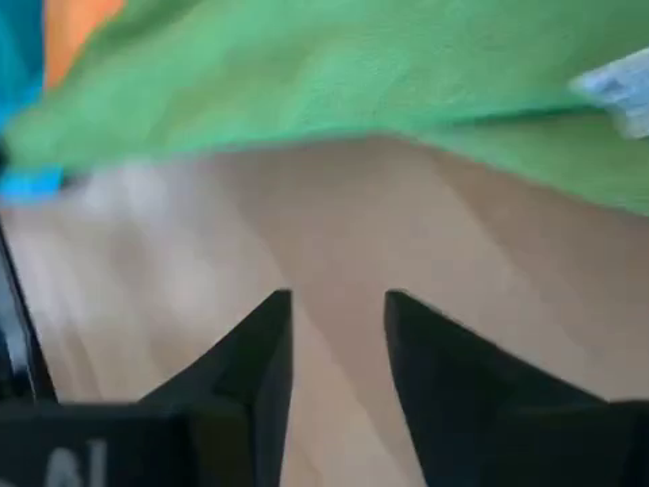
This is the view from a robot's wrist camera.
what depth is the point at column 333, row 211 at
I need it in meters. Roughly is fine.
0.21 m.
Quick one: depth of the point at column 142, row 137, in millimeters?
201 mm.
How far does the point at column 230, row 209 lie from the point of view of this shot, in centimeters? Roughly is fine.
25 cm.
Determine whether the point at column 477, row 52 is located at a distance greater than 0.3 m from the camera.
No.
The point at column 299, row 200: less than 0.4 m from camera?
Yes.
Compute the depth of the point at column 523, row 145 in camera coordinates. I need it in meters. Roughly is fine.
0.16 m.
